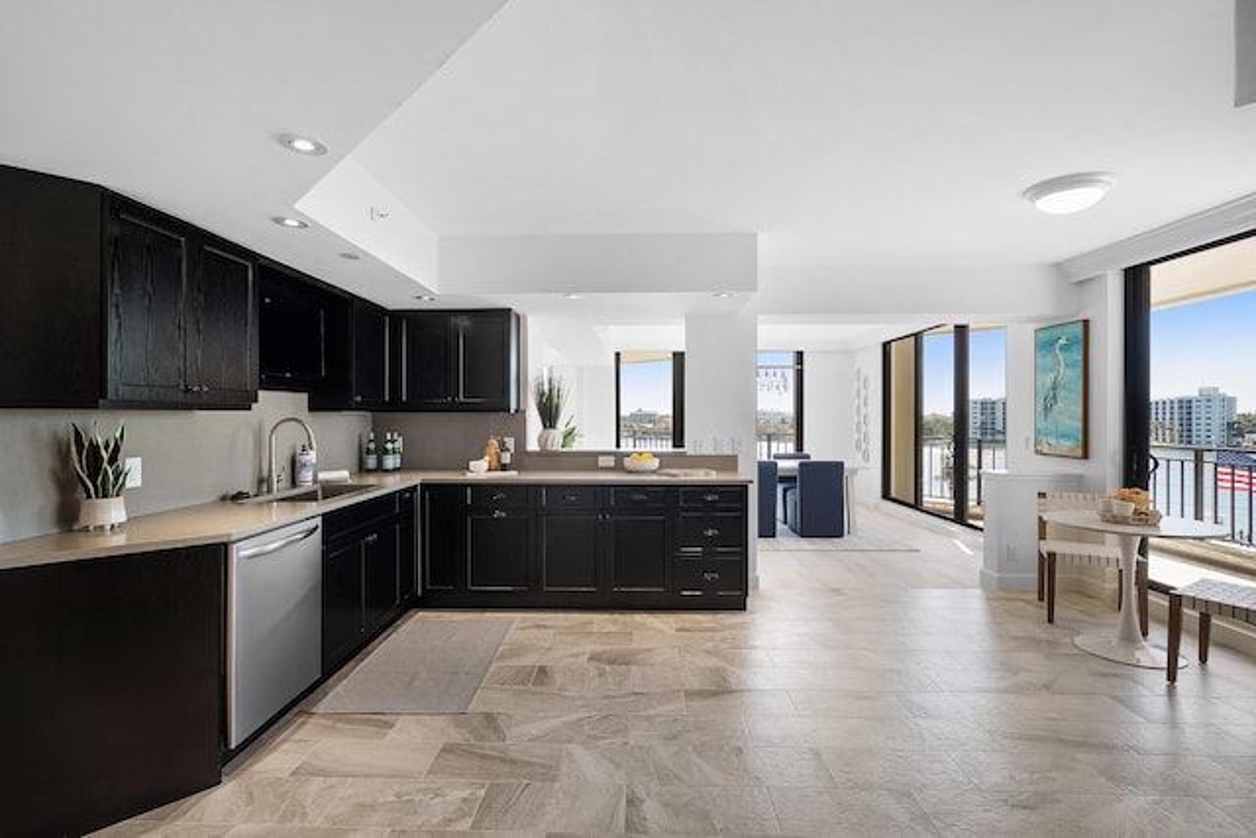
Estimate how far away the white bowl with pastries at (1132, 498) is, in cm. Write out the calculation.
Opposite edges: (1113, 493), (1151, 503)
Real size ≈ 22.6 cm
Size in pixels = √((1151 − 1113)² + (503 − 493)²) = 39 px
Focal length ≈ 620 px
Distance from the camera = focal length × real size / size in pixels = 620 × 22.6 / 39 = 359.3 cm
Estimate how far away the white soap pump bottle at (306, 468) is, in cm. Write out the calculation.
Opposite edges: (304, 445), (304, 486)
Real size ≈ 26.7 cm
Size in pixels = 486 − 445 = 41 px
Distance from the camera = focal length × real size / size in pixels = 620 × 26.7 / 41 = 403.8 cm
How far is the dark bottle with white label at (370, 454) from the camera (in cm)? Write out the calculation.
Opposite edges: (369, 431), (370, 472)
Real size ≈ 31.6 cm
Size in pixels = √((370 − 369)² + (472 − 431)²) = 41 px
Distance from the camera = focal length × real size / size in pixels = 620 × 31.6 / 41 = 477.9 cm
